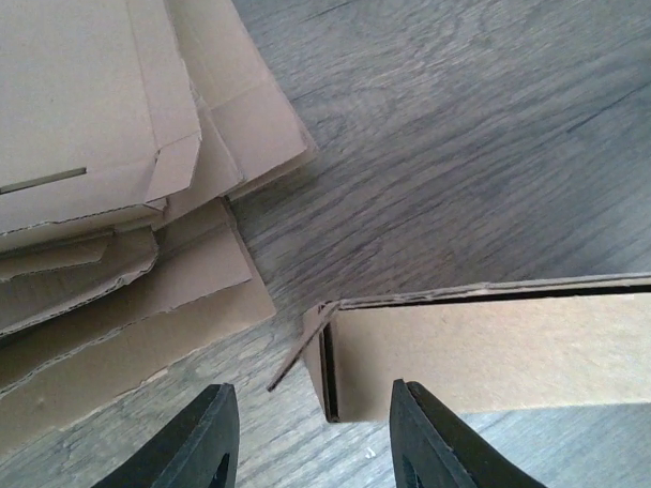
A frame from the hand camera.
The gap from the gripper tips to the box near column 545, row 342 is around 6.4 cm.
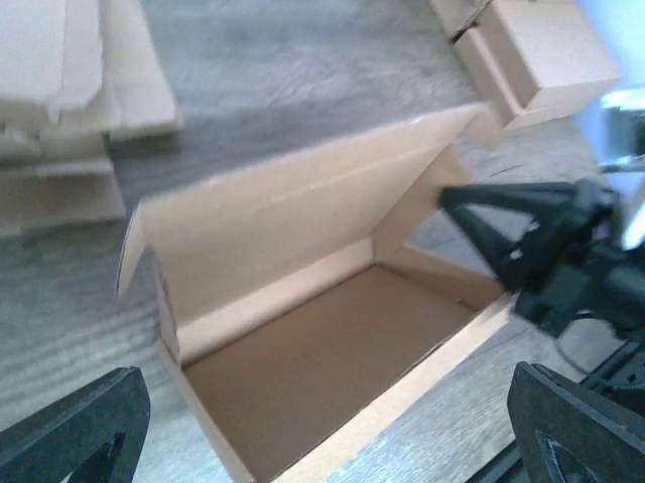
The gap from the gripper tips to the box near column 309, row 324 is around 19.5 cm.
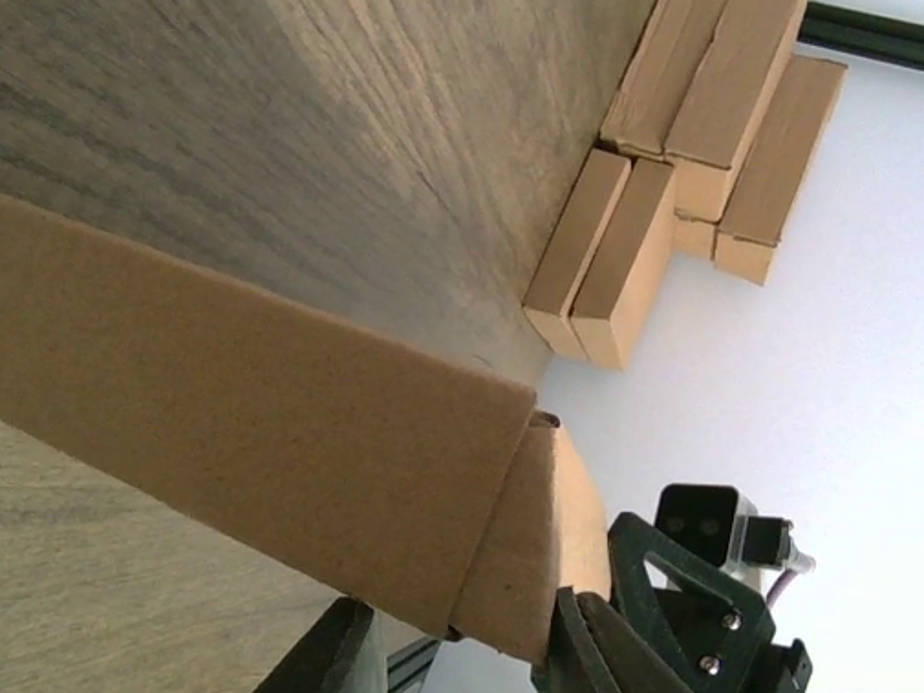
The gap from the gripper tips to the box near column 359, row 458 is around 2.8 cm.
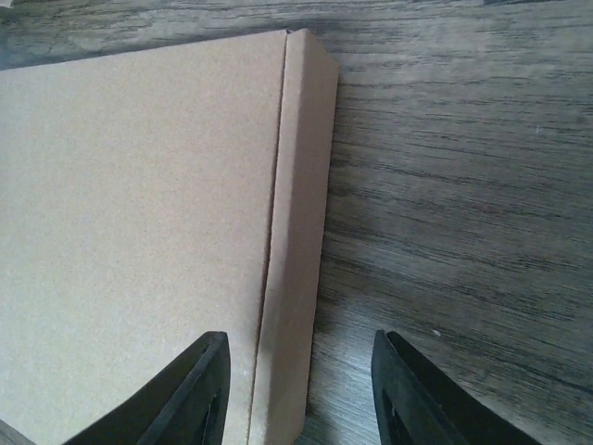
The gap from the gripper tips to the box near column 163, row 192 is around 6.8 cm.
